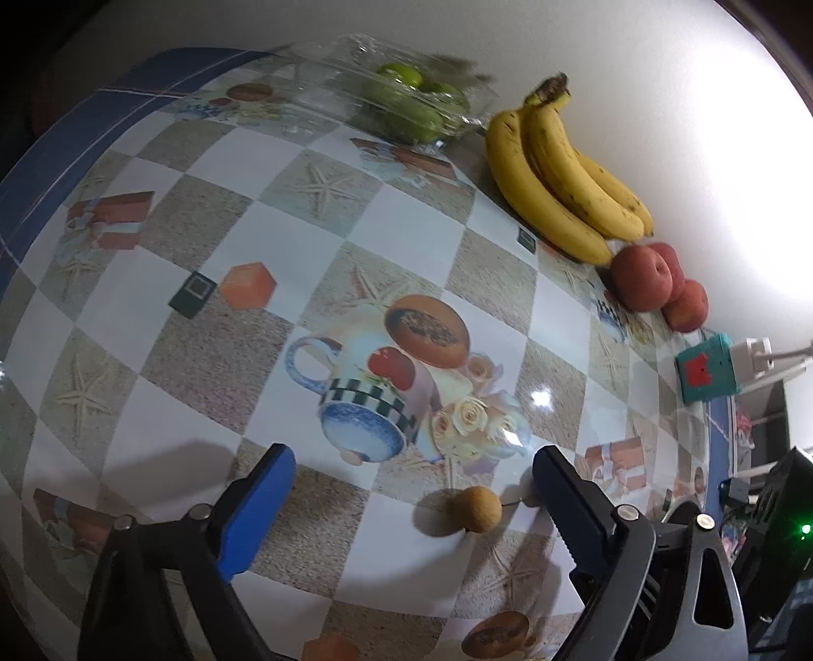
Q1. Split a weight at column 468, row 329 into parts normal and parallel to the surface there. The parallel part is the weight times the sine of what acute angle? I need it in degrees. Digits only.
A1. 0

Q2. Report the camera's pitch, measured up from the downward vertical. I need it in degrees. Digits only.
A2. 29

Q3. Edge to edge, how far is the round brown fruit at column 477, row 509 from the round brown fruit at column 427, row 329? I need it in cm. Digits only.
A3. 6.7

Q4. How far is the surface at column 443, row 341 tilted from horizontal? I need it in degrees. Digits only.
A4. 1

